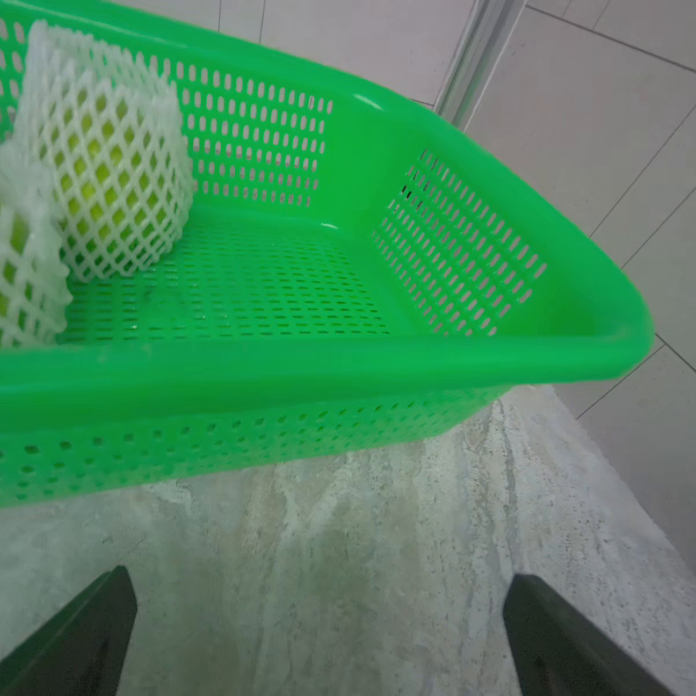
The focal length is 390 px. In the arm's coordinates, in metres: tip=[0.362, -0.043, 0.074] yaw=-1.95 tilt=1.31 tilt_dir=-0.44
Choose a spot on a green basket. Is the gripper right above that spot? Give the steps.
Green basket: pixel (374, 283)
Where the gripper would land: (277, 662)
Offset right in the image ≈ 0.048 m
Offset up in the image ≈ 0.216 m
Image right, in the arm's axes = (cos(yaw), sin(yaw)) = (cos(-1.95), sin(-1.95)) = (-0.370, -0.929)
Image up, in the arm's axes = (-sin(yaw), cos(yaw)) = (0.929, -0.370)
Move = offset right × image right + offset up × image up = 0.048 × (-0.370, -0.929) + 0.216 × (0.929, -0.370) = (0.183, -0.125) m
Target = tip + move = (0.362, -0.043) + (0.183, -0.125) = (0.545, -0.168) m
Distance to move = √(0.183² + (-0.125)²) = 0.222 m
Lined up (within 0.02 m)? 0.222 ≥ 0.02, so no
